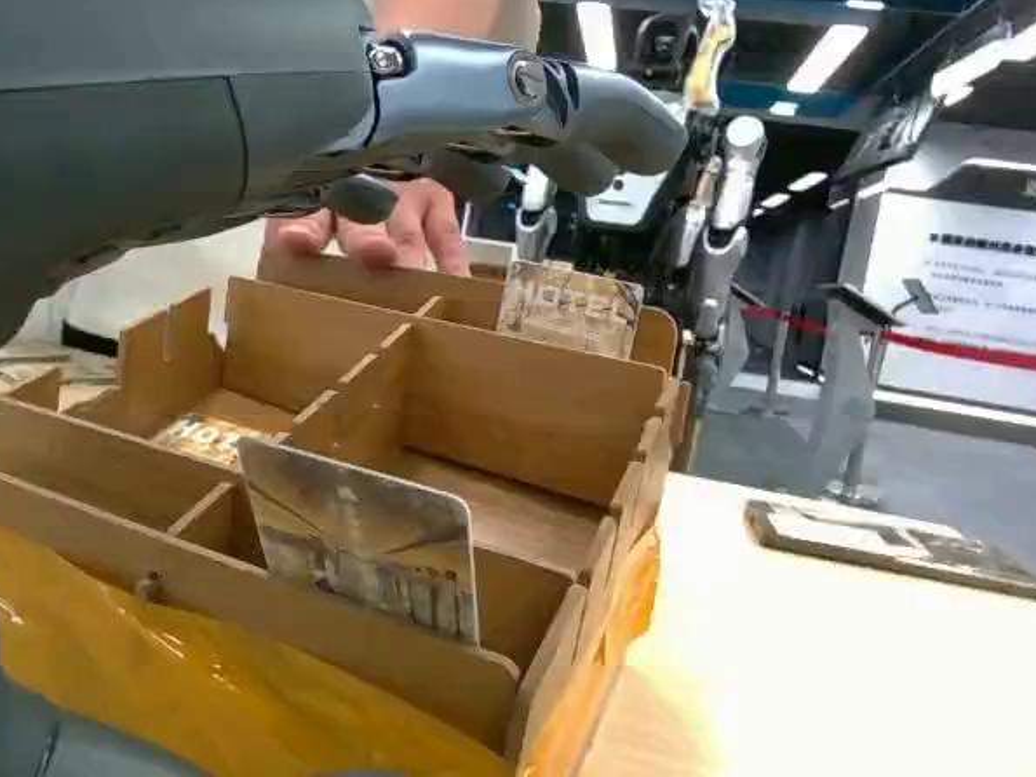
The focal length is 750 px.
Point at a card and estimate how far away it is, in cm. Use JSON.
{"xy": [568, 307], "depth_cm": 29.9}
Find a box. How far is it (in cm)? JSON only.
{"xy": [526, 424], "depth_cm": 28.3}
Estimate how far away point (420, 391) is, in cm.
29.6
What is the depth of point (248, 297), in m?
0.324
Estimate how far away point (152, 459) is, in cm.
20.9
